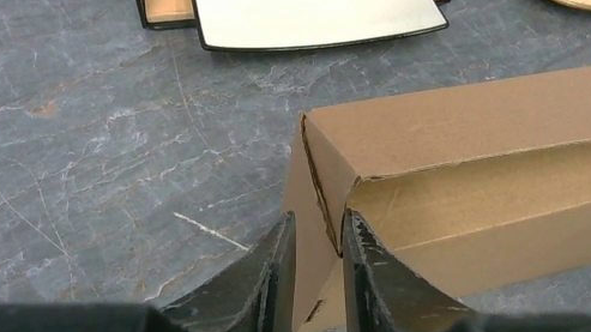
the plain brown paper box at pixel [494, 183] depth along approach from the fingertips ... 5.1 centimetres
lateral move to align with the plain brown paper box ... 8.1 centimetres to the right
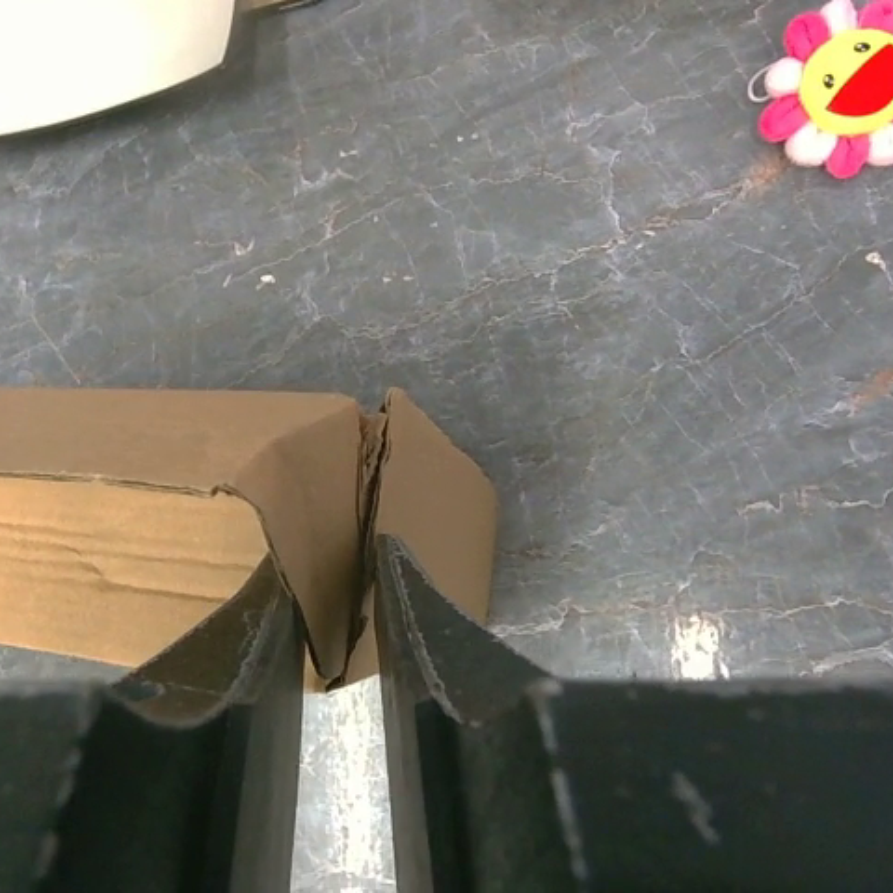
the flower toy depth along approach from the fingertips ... 20.6 centimetres
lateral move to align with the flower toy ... 20.1 centimetres to the right
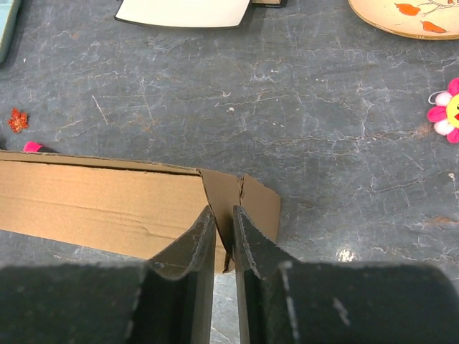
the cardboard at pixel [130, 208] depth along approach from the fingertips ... 2.7 centimetres
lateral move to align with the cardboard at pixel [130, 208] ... 6.6 centimetres to the left
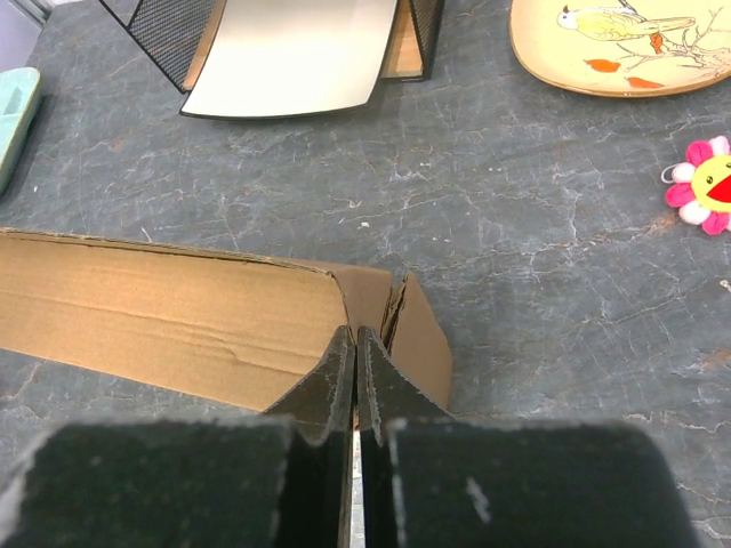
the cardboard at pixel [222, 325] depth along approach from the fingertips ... 2.5 centimetres
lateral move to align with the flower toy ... 23.5 centimetres to the right
